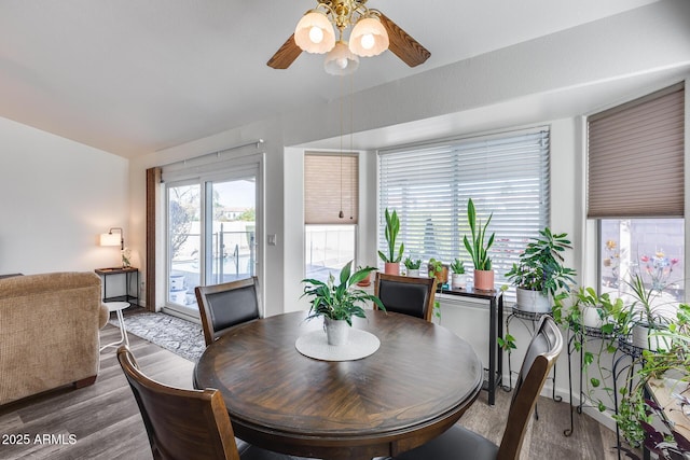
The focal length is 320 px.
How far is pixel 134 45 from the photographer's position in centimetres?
245

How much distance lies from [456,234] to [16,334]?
3433mm

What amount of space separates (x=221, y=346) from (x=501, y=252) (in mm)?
2259

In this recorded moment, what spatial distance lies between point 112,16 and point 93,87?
1327 mm

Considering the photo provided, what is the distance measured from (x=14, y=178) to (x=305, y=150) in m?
4.17

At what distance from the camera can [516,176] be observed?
259 cm

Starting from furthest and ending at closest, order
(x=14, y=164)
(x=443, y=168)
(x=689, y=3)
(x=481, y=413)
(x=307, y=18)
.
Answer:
(x=14, y=164) → (x=443, y=168) → (x=481, y=413) → (x=689, y=3) → (x=307, y=18)

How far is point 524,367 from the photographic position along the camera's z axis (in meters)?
1.18

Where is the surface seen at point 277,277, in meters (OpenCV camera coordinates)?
(-0.69, 0.49, 3.28)

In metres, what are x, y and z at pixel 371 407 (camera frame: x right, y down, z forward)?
(0.08, 0.54, 0.97)

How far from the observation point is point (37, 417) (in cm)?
218

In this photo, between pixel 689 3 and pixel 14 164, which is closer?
pixel 689 3

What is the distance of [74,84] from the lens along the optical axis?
3135 millimetres

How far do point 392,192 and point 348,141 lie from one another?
67 centimetres

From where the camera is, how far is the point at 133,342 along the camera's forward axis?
11.6 ft

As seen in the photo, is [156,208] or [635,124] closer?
[635,124]

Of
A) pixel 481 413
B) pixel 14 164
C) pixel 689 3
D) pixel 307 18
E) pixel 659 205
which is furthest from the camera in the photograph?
pixel 14 164

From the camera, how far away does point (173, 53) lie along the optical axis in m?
2.49

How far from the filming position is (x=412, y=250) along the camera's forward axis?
3125 mm

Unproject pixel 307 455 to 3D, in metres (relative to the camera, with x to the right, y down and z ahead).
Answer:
(-0.10, 0.63, 0.90)

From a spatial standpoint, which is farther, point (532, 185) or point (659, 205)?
point (532, 185)

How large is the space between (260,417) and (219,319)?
3.42 ft

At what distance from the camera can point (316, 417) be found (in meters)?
0.92
